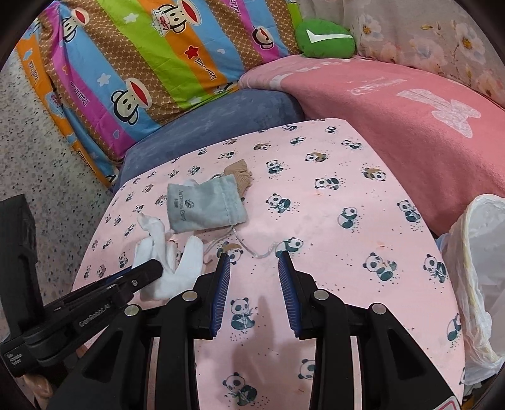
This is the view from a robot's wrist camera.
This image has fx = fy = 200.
**Question:** will need to grip the grey drawstring pouch, how wide is it
**Answer:** It's about 62 mm across.

**Question:** How much does the grey drawstring pouch measure along its longest side?
**Answer:** 93 mm end to end.

**Question:** Is the striped monkey-print pillow nearer to the camera than the grey drawstring pouch, or the other way round?
**Answer:** I'd say the grey drawstring pouch.

**Question:** Give the 3D distance separating the brown scrap at (239,171) and the grey drawstring pouch at (205,204).
**Answer:** roughly 92 mm

**Question:** The blue cushion or the brown scrap: which one is farther away from the camera?
**Answer:** The blue cushion is further away.

